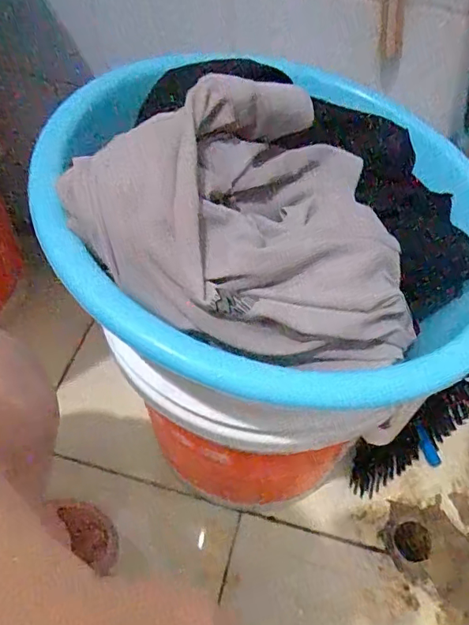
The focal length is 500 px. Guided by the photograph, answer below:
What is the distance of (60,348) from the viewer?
28.64 inches

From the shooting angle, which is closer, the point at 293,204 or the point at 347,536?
the point at 293,204

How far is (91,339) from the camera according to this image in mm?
740

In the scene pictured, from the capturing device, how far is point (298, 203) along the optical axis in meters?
0.32

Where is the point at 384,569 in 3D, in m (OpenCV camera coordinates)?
(0.182, 0.310, 0.606)

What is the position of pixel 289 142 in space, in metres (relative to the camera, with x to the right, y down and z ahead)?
(0.036, -0.110, 0.326)

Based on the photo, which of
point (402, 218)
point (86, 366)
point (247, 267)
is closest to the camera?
point (247, 267)

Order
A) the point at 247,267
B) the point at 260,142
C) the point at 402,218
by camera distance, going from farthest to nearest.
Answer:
the point at 402,218, the point at 260,142, the point at 247,267

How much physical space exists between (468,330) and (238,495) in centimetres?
43.6

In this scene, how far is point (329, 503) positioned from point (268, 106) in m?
0.51

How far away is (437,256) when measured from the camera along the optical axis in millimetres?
389

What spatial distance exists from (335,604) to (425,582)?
0.365ft

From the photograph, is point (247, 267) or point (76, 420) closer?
point (247, 267)

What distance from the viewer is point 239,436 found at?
0.37 metres

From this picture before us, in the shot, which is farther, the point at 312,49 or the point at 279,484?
the point at 279,484

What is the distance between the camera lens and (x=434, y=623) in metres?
0.57

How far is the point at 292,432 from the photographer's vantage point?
363mm

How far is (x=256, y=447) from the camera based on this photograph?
0.38 metres

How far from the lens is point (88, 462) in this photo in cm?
67.7

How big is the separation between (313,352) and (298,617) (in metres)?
0.45

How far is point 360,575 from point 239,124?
0.55 metres

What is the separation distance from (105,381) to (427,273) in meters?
0.49

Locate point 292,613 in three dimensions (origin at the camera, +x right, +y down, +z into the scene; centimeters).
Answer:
(6.8, 35.3, 58.7)
